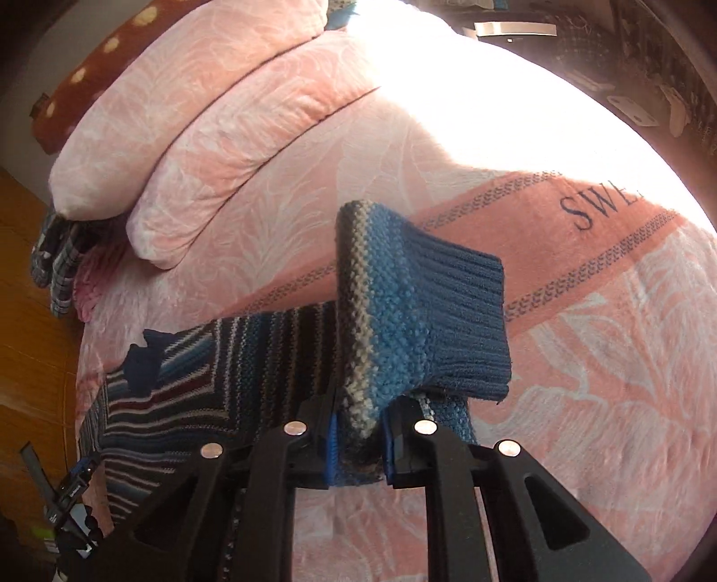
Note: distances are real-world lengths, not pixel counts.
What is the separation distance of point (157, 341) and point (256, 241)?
20.9 centimetres

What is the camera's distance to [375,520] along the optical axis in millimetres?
165

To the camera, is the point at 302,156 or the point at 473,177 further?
the point at 302,156

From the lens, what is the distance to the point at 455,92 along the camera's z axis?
32.1 cm

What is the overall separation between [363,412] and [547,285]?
0.626 feet

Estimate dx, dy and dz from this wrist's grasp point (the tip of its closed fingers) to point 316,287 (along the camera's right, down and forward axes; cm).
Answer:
(-4.3, -5.3, 14.0)

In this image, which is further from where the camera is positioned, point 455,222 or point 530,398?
point 455,222

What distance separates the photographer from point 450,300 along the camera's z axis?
0.124 m

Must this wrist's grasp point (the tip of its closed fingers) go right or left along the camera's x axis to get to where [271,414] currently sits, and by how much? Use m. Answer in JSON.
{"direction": "left", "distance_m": 0.077}

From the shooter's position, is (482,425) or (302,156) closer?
(482,425)

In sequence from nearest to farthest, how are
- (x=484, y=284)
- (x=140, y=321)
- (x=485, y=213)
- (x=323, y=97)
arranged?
(x=484, y=284) < (x=485, y=213) < (x=323, y=97) < (x=140, y=321)

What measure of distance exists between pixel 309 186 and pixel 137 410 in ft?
1.450

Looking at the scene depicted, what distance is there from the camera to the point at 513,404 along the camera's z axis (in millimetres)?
166

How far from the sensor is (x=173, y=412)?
271 millimetres

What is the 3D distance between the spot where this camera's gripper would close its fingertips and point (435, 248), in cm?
7.9

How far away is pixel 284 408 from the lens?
215mm

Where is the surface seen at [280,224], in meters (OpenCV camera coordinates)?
(-0.101, -0.102, 0.332)

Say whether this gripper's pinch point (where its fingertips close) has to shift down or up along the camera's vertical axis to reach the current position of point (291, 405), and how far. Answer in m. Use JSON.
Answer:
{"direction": "down", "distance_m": 0.049}

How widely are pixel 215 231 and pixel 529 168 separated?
0.460m

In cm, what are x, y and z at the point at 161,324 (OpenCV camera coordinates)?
(-33.1, 3.3, 37.0)

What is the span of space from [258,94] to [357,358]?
0.442 meters

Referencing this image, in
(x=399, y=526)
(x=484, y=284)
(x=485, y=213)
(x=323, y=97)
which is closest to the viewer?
(x=484, y=284)

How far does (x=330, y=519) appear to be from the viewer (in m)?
0.176

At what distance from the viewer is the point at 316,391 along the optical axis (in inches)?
8.44

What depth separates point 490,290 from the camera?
0.426 ft

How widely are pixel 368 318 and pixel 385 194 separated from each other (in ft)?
0.738

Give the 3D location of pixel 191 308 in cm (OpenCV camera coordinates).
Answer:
(-25.0, 0.6, 35.4)
